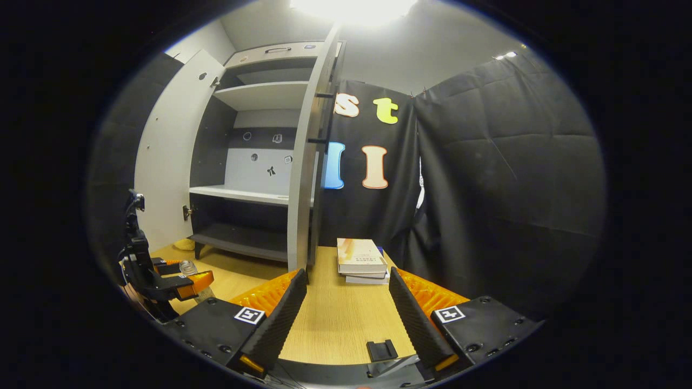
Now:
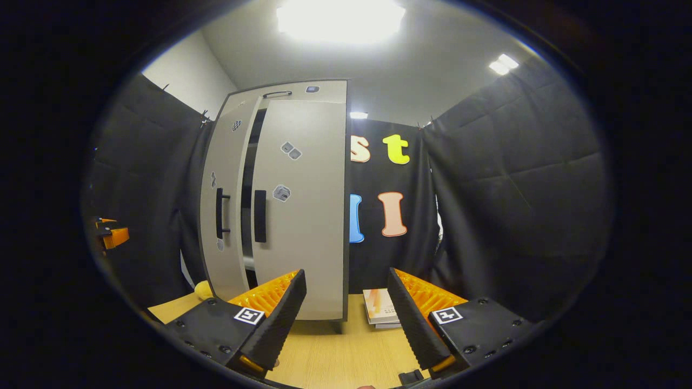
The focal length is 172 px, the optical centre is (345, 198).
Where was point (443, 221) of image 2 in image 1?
[425, 183]
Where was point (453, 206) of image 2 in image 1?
[436, 167]
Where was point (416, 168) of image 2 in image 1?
[403, 129]
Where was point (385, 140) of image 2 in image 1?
[375, 101]
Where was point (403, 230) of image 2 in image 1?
[384, 184]
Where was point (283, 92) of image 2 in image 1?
[282, 48]
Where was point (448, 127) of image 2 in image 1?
[438, 96]
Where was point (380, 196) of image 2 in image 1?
[364, 149]
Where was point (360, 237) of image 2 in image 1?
[339, 184]
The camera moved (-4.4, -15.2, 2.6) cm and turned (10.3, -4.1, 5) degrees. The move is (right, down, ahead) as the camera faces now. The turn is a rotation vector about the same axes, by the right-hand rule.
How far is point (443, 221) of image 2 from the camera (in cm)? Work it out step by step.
Same point in image 1: (425, 183)
Lens distortion: too large to triangulate
Estimated depth ≈ 94.7 cm
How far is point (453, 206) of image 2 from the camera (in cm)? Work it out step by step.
Same point in image 1: (436, 167)
Lens distortion: too large to triangulate
Estimated depth ≈ 85.9 cm
